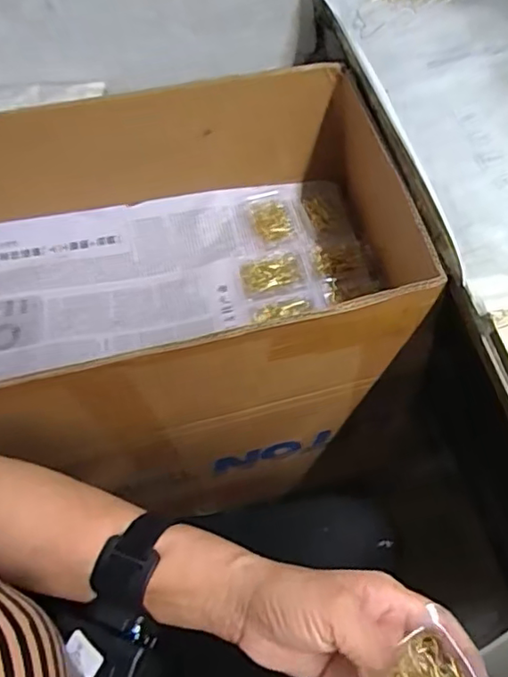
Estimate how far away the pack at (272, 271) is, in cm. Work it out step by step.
Opposite edges: (240, 282), (303, 266)
Physical size ≈ 7.7 cm
Apparent size = √((303 − 240)² + (282 − 266)²) = 65 px
Focal length ≈ 580 px
Distance from the camera = focal length × physical size / apparent size = 580 × 7.7 / 65 = 68.7 cm
